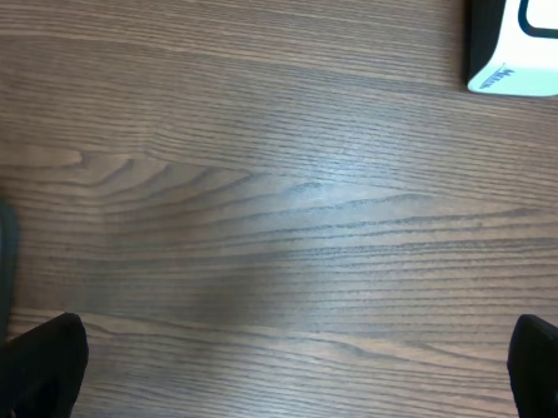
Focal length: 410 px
gripper-frame up/down to the scanner near (552, 24) (cm) ... 5.5 up
forward end effector travel left to the scanner near (552, 24) (cm) ... 23.2
L/R offset from the gripper to the scanner near (552, 24) (cm) ... 18.2 to the right
